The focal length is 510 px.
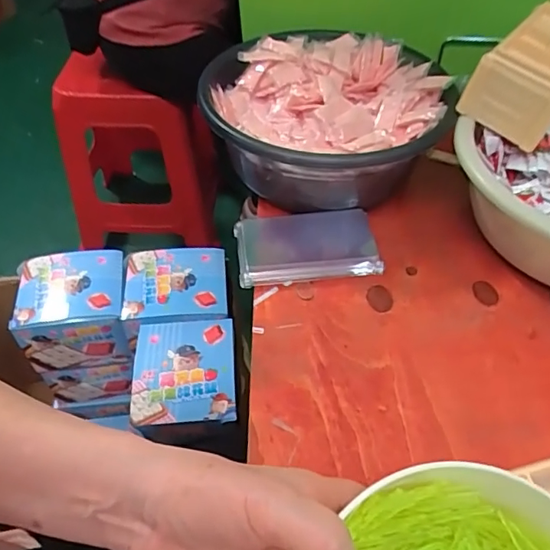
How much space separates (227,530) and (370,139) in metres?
0.398

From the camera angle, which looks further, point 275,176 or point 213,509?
point 275,176

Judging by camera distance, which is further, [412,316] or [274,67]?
[274,67]

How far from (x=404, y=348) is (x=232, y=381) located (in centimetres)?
32.6

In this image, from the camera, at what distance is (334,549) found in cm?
20.9

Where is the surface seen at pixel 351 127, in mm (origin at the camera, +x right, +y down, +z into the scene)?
(78, -150, 516)

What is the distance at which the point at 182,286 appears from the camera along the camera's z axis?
82.6cm

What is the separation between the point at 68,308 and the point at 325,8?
0.572m

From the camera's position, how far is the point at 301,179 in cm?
48.3

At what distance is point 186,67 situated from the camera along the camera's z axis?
1055 mm

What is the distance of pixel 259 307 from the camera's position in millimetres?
462

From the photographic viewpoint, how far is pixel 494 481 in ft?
0.825

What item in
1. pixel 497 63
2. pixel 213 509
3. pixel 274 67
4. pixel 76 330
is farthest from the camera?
pixel 76 330

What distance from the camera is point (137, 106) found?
1.081 m

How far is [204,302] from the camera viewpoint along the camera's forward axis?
80.9 centimetres

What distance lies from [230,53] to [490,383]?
0.444 meters

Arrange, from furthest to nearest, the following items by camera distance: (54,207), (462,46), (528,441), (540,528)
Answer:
(54,207) → (462,46) → (528,441) → (540,528)

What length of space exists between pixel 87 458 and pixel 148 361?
482 millimetres

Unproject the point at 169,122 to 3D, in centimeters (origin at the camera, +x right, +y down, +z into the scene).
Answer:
(-23.7, -34.4, 113.9)

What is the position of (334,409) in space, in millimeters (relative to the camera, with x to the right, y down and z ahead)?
(47, 105, 397)

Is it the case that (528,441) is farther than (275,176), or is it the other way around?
(275,176)

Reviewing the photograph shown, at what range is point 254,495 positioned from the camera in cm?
22.9

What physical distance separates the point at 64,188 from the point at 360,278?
1466 mm
